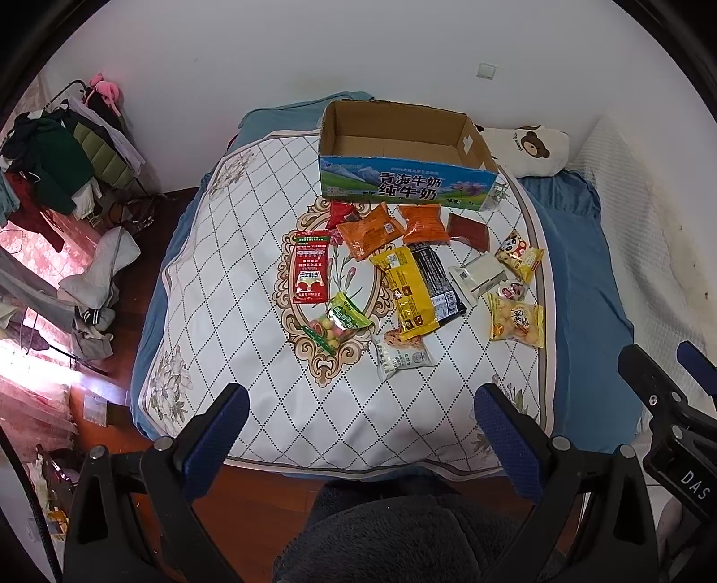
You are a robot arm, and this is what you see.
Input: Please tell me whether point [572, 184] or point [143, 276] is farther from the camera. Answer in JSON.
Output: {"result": "point [143, 276]"}
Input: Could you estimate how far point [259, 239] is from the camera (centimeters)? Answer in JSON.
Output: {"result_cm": 50.6}
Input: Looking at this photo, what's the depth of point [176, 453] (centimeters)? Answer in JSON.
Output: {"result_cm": 6.2}
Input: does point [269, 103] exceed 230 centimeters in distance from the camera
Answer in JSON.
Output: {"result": false}
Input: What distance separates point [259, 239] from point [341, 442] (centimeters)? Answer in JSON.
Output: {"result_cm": 40.3}
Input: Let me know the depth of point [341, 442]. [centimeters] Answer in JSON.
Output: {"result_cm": 41.7}
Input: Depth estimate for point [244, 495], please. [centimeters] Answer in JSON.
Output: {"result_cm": 91.8}
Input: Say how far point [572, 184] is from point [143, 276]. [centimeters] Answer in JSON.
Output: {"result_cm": 250.0}
